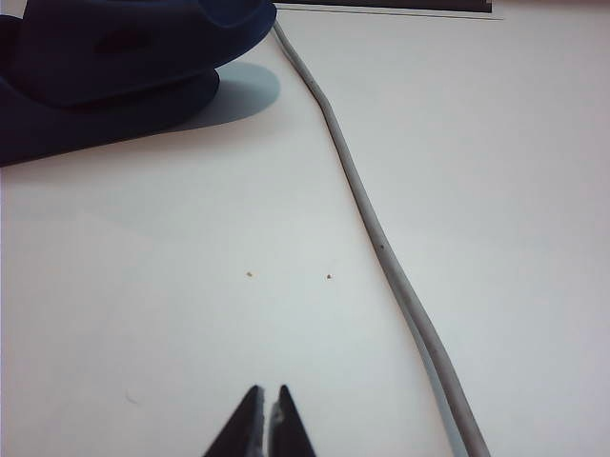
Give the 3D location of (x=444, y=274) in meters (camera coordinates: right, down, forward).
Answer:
(0.069, 0.024, 0.222)

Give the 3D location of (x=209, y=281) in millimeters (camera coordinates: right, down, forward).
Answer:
(-53, 28, 226)

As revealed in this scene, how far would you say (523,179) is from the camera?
0.892 feet

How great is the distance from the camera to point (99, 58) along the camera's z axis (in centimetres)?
27.6

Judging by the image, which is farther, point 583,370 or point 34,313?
point 34,313

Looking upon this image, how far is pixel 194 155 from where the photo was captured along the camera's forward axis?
30.7 cm

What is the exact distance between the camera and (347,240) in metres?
0.242

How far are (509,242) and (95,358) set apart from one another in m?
0.214

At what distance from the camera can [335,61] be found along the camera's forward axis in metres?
0.402

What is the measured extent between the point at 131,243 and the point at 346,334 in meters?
0.135

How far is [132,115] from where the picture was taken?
31.4cm

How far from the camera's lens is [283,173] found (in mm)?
288

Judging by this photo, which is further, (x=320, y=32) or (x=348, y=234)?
(x=320, y=32)

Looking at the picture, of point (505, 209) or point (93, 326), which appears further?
point (505, 209)

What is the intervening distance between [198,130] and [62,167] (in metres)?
0.097

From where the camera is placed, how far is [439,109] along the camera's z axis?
13.14 inches

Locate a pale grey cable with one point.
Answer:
(381, 239)

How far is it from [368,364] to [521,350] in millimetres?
67
